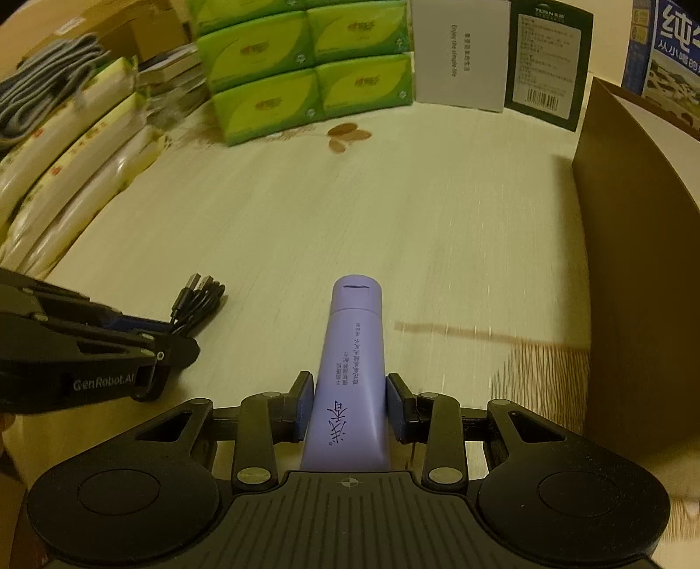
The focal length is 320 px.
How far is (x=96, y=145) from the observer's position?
306 mm

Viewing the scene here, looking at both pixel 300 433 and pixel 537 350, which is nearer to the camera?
pixel 300 433

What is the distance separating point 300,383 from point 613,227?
0.215 metres

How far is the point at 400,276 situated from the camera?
21.3 centimetres

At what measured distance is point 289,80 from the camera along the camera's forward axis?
331mm

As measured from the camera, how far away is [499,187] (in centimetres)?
26.7

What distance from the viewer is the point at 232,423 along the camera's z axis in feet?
0.276

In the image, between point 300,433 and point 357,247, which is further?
point 357,247

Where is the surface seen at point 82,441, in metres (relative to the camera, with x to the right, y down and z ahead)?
(-0.183, 0.094, 0.154)

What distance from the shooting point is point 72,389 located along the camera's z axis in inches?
3.02

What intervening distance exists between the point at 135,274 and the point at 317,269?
0.169 metres

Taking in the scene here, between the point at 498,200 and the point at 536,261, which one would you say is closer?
the point at 536,261

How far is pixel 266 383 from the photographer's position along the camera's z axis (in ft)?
0.571

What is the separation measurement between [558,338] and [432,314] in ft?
0.274

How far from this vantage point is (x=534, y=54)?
1.001 feet

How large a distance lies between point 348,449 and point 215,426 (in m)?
0.046

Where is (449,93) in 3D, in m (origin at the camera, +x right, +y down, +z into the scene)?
(0.145, -0.302, 0.385)

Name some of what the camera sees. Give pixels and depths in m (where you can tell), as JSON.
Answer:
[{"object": "purple tube", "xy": [352, 363], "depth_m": 0.130}, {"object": "cable", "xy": [199, 298]}, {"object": "white box", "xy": [460, 52], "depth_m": 0.329}, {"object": "brown cardboard box", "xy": [643, 280]}, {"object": "dark green box", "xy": [548, 61], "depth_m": 0.298}]
